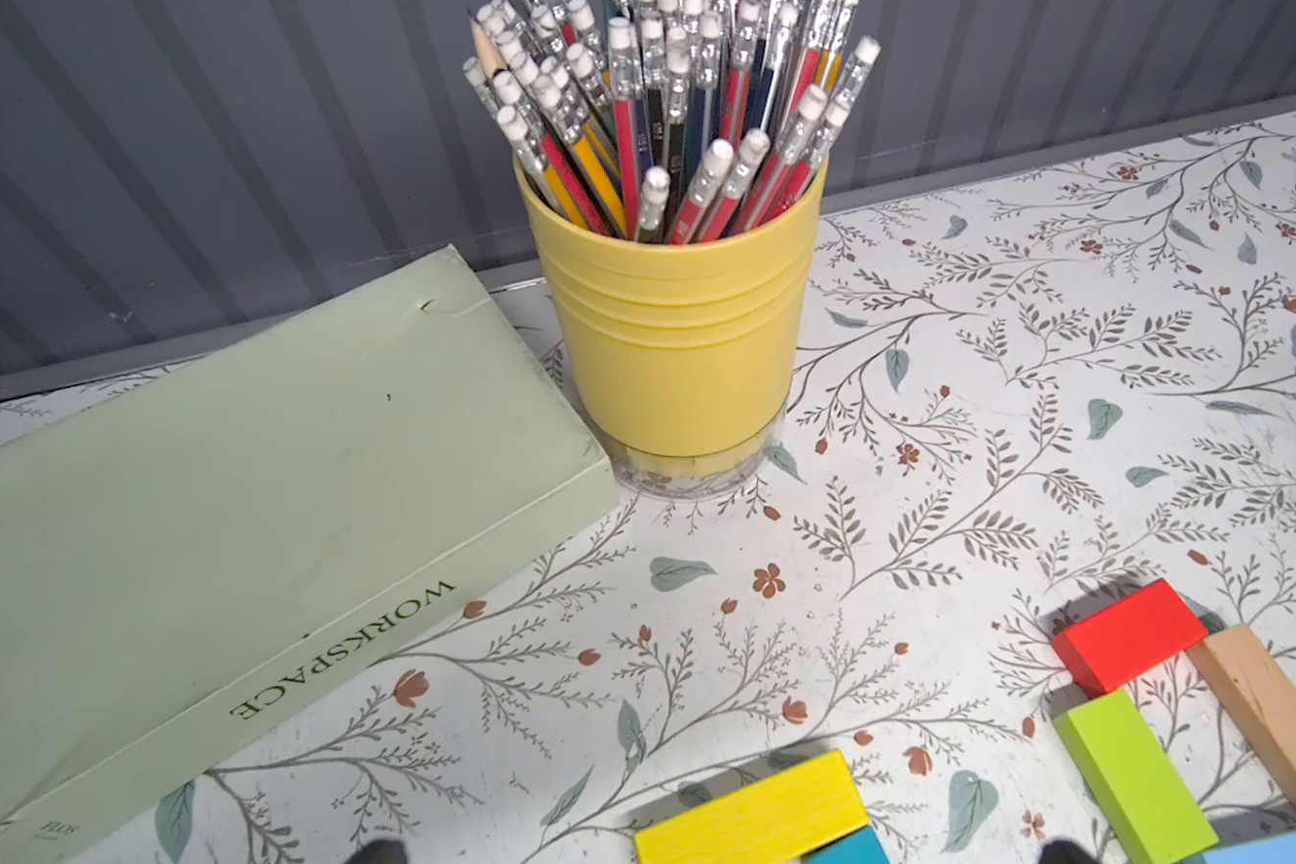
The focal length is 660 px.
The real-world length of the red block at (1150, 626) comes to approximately 63 millimetres.
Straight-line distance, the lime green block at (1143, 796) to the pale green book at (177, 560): 415 millimetres.
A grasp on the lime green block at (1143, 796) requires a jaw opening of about 33 millimetres.
